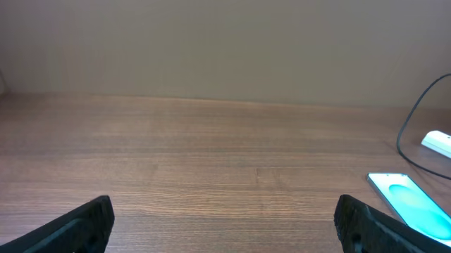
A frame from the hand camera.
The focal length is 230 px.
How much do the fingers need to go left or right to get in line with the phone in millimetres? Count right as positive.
+269
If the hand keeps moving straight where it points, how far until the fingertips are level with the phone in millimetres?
173
